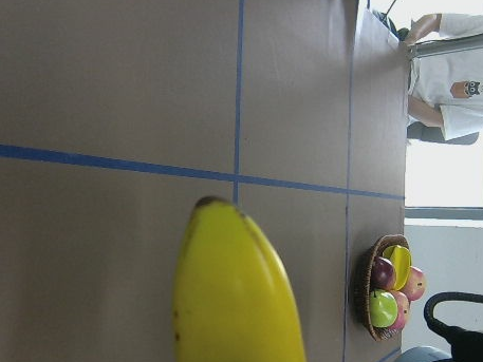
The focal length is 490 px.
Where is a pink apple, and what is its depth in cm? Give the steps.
Pixel: (414, 287)
Endpoints: (409, 300), (421, 270)
Size in pixels = √((421 − 409)² + (300 − 270)²) = 32 px
True size ≈ 7.6 cm
Distance = focal length × true size ÷ size in pixels = 490 × 7.6 ÷ 32 = 116.4 cm
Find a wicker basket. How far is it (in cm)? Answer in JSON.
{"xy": [363, 269], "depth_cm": 101.9}
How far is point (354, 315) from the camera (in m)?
1.032
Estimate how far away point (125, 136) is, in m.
0.503
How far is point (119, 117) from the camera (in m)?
0.497
